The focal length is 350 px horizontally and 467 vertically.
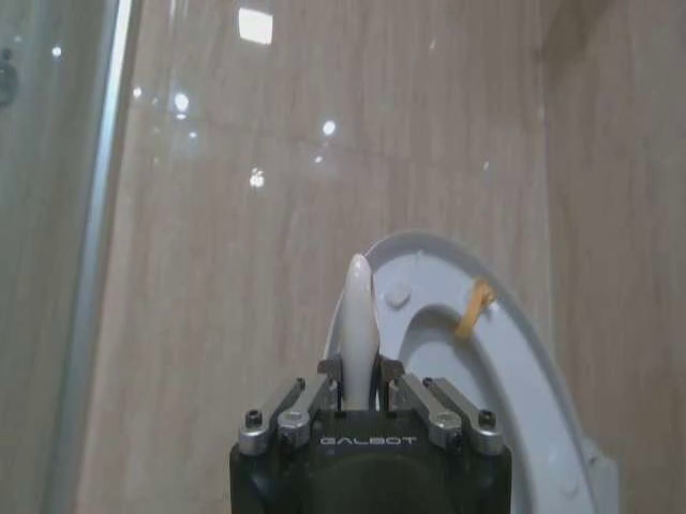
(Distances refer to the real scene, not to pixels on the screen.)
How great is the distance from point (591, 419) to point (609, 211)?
377mm

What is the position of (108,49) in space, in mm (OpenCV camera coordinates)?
(-499, -332, 734)

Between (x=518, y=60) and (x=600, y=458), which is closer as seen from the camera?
(x=600, y=458)

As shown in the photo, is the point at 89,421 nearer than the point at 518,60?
Yes

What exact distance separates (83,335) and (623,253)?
3.719ft

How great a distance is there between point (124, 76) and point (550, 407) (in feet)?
3.012

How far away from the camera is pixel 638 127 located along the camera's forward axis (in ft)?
2.540

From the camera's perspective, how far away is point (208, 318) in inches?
28.28

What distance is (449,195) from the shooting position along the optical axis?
2.887 ft

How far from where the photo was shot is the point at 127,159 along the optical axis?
735mm

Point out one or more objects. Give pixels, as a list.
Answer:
- handle [360, 311]

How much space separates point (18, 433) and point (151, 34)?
64.5 cm

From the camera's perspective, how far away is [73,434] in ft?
2.020

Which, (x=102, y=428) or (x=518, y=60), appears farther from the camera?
(x=518, y=60)

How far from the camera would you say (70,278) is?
2.056 ft

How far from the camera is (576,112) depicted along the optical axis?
3.075ft

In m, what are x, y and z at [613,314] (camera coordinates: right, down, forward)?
(0.626, 0.097, 0.802)

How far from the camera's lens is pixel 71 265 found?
631mm
